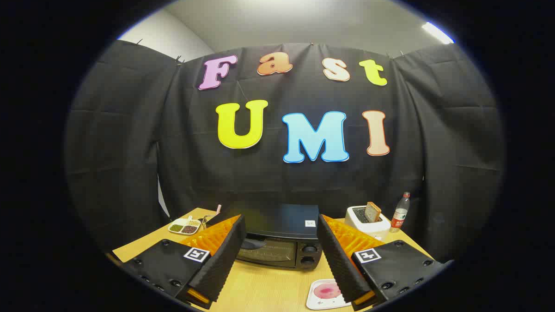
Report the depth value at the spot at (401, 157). Estimated at 71.3 cm.
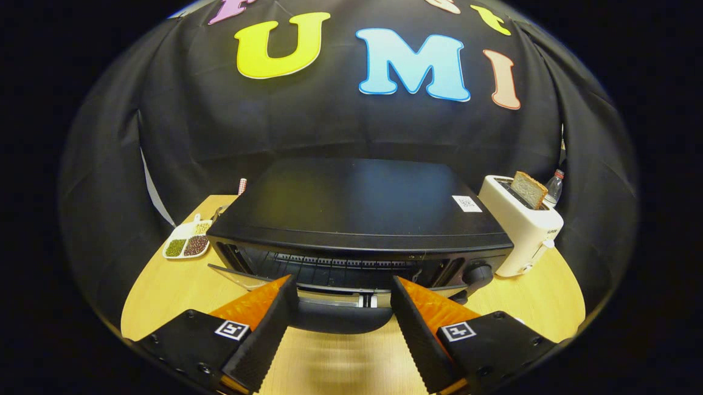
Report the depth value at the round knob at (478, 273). Estimated at 15.6 cm.
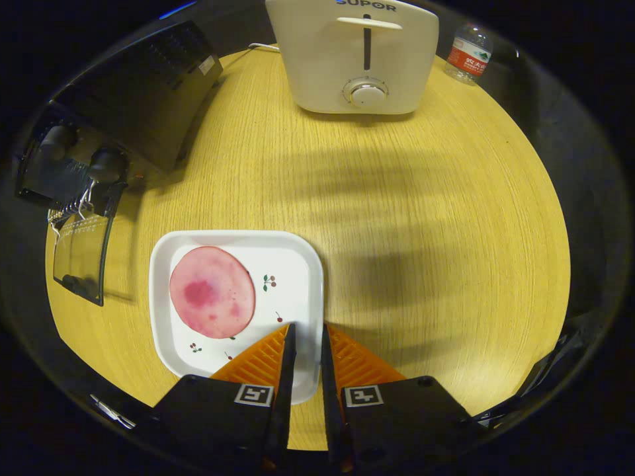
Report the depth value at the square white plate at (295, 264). Estimated at 15.3 cm.
